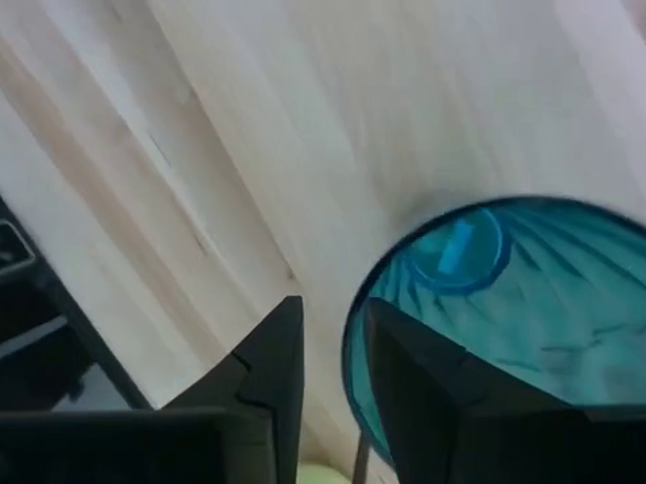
Question: How do the spot at (131,102) and the spot at (559,187) compare, which is closer to the camera?
Answer: The spot at (559,187).

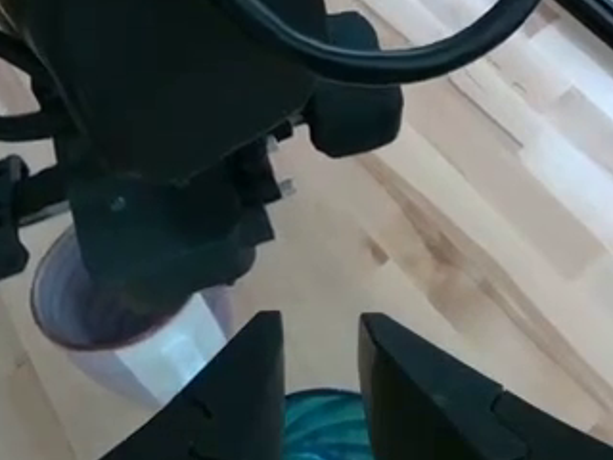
Question: How do the spot at (251,31) and the spot at (477,183) compare, which is closer to the camera?
Answer: The spot at (251,31).

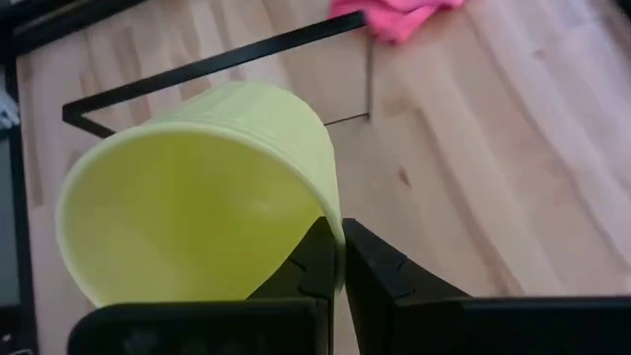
Question: How do the spot at (337,39) and the spot at (507,201) compare, which is closer to the camera?
Answer: The spot at (507,201).

